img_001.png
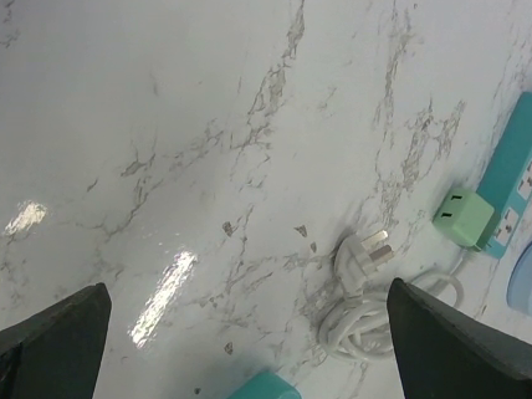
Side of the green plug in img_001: right.
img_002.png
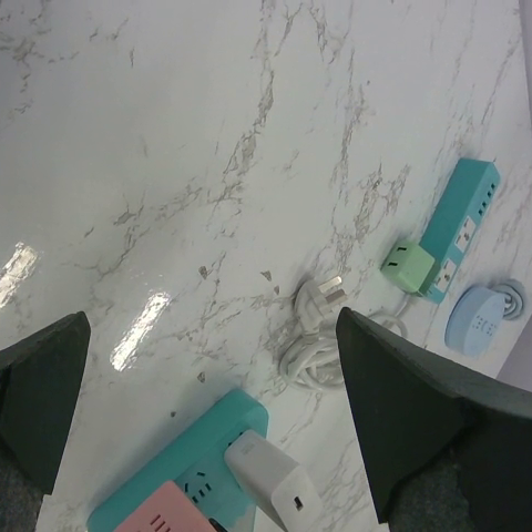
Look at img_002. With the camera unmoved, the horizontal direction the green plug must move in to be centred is left.
